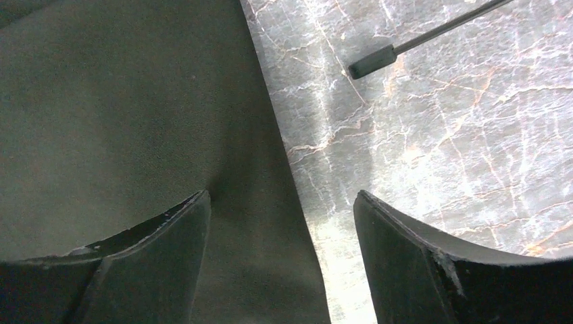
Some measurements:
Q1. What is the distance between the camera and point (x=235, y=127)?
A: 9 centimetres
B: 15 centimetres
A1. B

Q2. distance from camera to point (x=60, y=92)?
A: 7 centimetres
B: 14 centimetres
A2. B

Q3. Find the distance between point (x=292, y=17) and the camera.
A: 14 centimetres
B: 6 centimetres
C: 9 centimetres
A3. A

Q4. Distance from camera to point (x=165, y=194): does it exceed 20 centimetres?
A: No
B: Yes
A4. A

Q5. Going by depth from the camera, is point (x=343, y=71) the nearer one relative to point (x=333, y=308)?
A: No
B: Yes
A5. B

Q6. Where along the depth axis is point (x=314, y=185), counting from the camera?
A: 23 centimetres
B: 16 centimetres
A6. B

